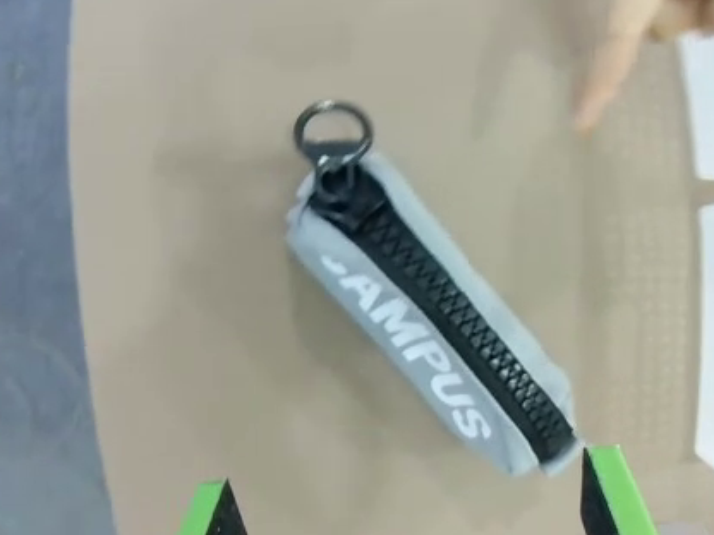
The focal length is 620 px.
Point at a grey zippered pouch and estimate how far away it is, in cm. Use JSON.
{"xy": [429, 318], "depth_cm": 30.2}
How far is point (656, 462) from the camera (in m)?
0.436
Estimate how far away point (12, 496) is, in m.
1.265
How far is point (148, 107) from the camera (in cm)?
36.1
